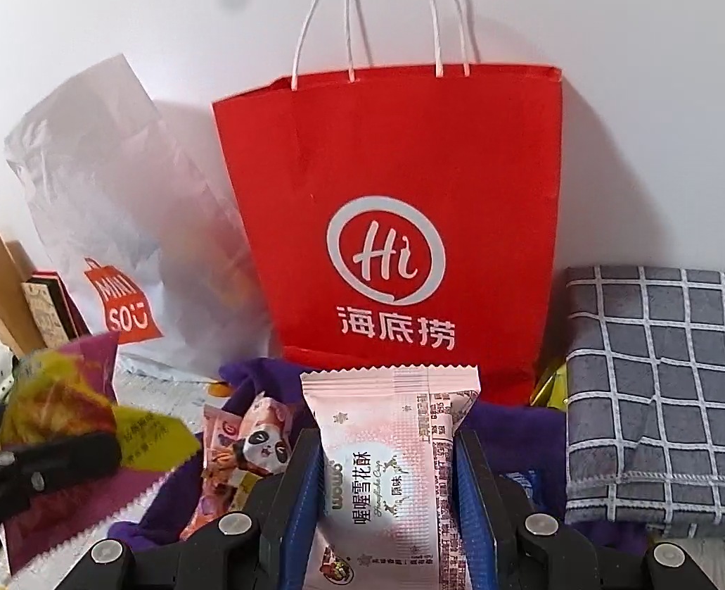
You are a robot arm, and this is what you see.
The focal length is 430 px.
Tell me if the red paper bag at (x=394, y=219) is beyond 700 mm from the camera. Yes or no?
no
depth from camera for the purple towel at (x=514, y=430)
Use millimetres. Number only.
305
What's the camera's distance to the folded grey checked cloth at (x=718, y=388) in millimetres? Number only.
255
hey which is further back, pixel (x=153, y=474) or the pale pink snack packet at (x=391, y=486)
pixel (x=153, y=474)
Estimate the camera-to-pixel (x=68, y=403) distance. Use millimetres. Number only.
137
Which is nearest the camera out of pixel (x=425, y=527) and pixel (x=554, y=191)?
pixel (x=425, y=527)
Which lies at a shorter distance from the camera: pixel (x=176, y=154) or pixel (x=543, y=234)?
pixel (x=543, y=234)
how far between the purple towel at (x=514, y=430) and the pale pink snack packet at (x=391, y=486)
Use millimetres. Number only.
239
